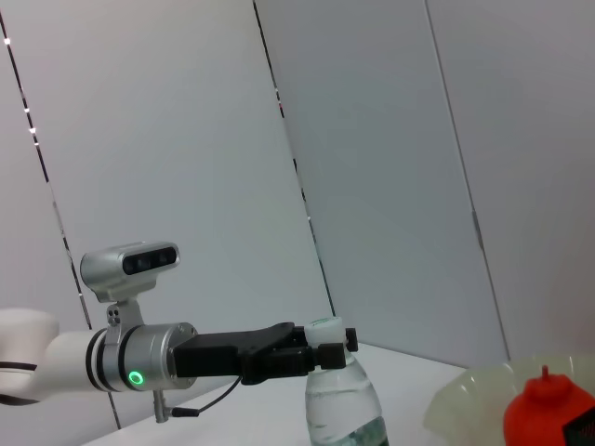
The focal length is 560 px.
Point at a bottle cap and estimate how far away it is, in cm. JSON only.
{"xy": [327, 330], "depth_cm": 43.8}
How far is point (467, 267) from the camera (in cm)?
70.7
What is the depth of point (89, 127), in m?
0.87
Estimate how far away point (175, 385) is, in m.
0.48
